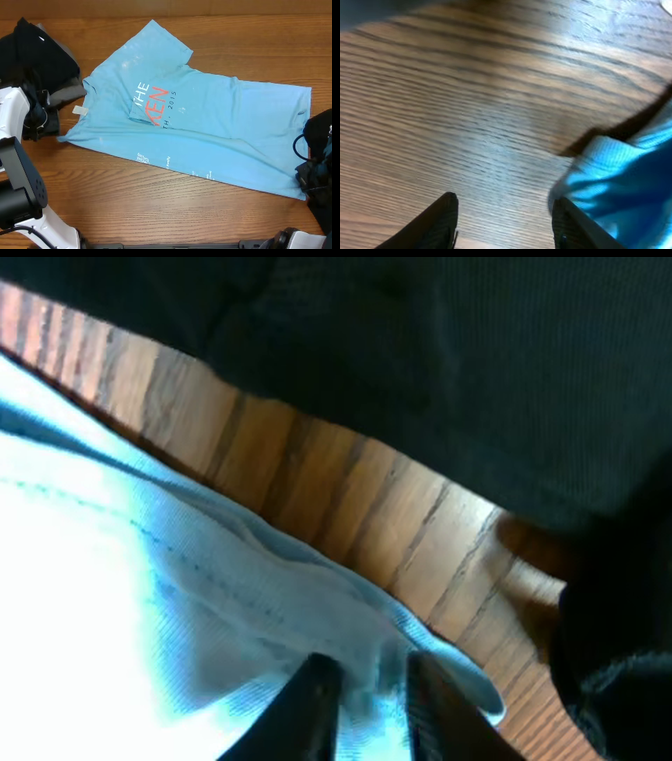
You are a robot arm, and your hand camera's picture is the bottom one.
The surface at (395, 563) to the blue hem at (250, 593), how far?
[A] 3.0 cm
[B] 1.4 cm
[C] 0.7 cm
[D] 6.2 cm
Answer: A
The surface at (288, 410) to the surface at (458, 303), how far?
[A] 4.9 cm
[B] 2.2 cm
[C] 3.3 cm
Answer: C
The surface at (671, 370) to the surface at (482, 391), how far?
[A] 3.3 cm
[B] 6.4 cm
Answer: A
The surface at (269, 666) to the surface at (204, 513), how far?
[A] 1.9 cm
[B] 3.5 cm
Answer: B
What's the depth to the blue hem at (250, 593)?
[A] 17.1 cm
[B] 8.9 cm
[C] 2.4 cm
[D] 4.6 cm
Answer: B
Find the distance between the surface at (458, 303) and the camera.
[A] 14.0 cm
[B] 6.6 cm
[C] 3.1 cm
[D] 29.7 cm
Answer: B
